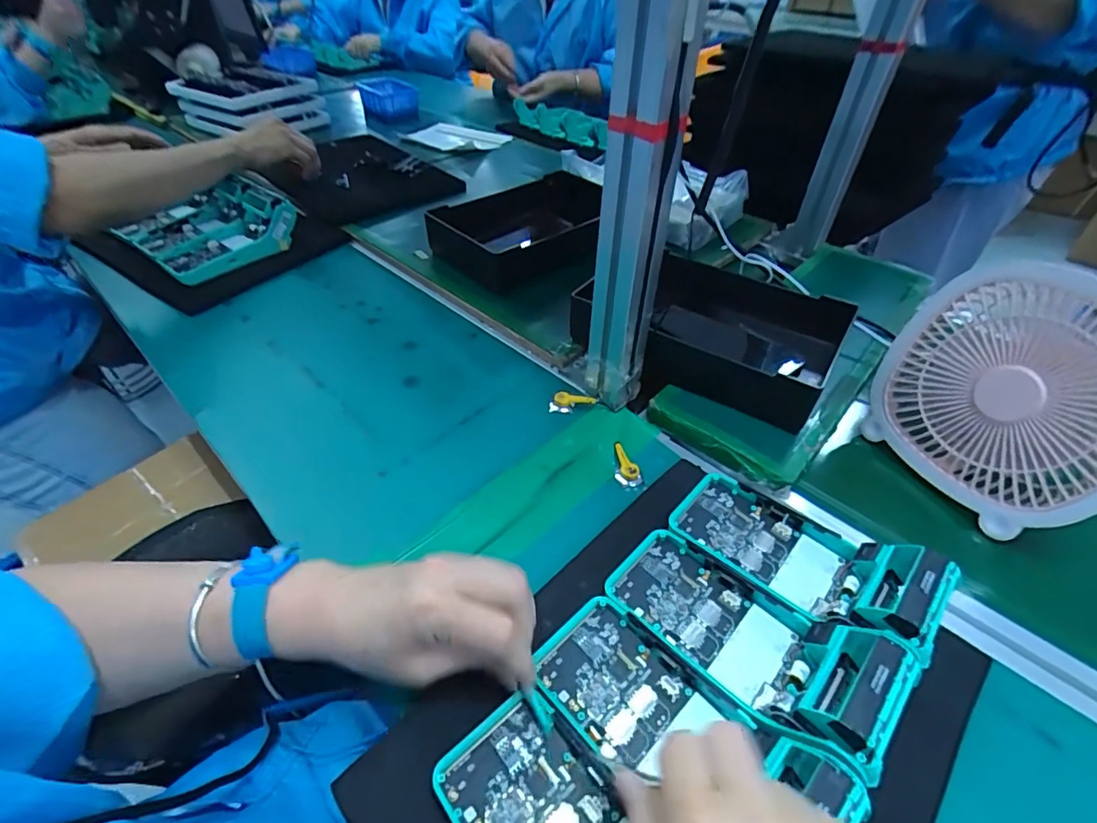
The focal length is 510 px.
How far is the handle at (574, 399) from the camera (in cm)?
51.4
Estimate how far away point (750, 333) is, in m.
0.50
